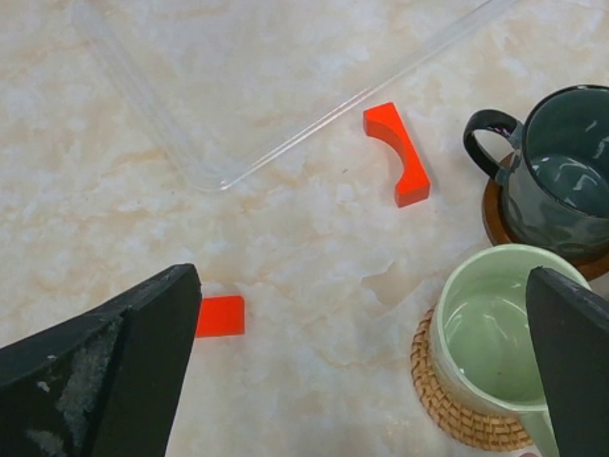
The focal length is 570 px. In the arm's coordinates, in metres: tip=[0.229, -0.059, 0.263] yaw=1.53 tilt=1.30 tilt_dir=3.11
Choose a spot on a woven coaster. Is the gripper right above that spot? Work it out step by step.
Woven coaster: pixel (486, 432)
Spot straight below the gripper: (375, 397)
Error right in the image ≈ 0.070 m
Error up in the image ≈ -0.022 m
Image right, in the arm's axes = (cos(yaw), sin(yaw)) = (cos(1.53), sin(1.53)) = (0.041, 0.999)
Image up, in the arm's axes = (-sin(yaw), cos(yaw)) = (-0.999, 0.041)
Move = error right * image right + error up * image up = 0.070 * (0.041, 0.999) + (-0.022) * (-0.999, 0.041) = (0.025, 0.069) m
Goal = tip + move = (0.229, -0.059) + (0.025, 0.069) = (0.254, 0.010) m
Length of the move = sqrt(0.025^2 + 0.069^2) = 0.073 m
Lined up (within 0.02 m)? 0.073 >= 0.02, so no
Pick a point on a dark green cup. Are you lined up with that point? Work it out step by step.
Dark green cup: pixel (588, 176)
Spot straight below the gripper: (375, 397)
Error right in the image ≈ 0.156 m
Error up in the image ≈ 0.150 m
Image right, in the arm's axes = (cos(yaw), sin(yaw)) = (cos(1.53), sin(1.53)) = (0.041, 0.999)
Image up, in the arm's axes = (-sin(yaw), cos(yaw)) = (-0.999, 0.041)
Move = error right * image right + error up * image up = 0.156 * (0.041, 0.999) + 0.150 * (-0.999, 0.041) = (-0.143, 0.162) m
Goal = tip + move = (0.229, -0.059) + (-0.143, 0.162) = (0.086, 0.103) m
Length of the move = sqrt((-0.143)^2 + 0.162^2) = 0.216 m
Lined up (within 0.02 m)? 0.216 >= 0.02, so no
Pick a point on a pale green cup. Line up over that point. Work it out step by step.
Pale green cup: pixel (482, 354)
Spot straight below the gripper: (375, 397)
Error right in the image ≈ 0.070 m
Error up in the image ≈ 0.026 m
Image right, in the arm's axes = (cos(yaw), sin(yaw)) = (cos(1.53), sin(1.53)) = (0.041, 0.999)
Image up, in the arm's axes = (-sin(yaw), cos(yaw)) = (-0.999, 0.041)
Move = error right * image right + error up * image up = 0.070 * (0.041, 0.999) + 0.026 * (-0.999, 0.041) = (-0.023, 0.071) m
Goal = tip + move = (0.229, -0.059) + (-0.023, 0.071) = (0.206, 0.012) m
Length of the move = sqrt((-0.023)^2 + 0.071^2) = 0.075 m
Lined up already (within 0.02 m)? 0.075 >= 0.02, so no
